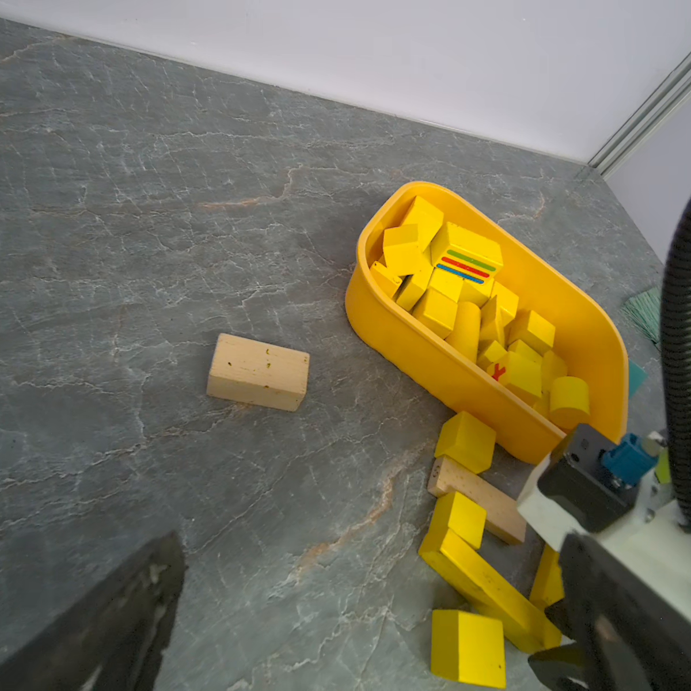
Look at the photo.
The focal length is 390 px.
- What direction, left or right, puts the gripper in line with the tub at column 425, row 358?
- right
- Looking down the gripper's axis, how far ahead of the tips is the tub at column 425, row 358?
- 7.5 inches
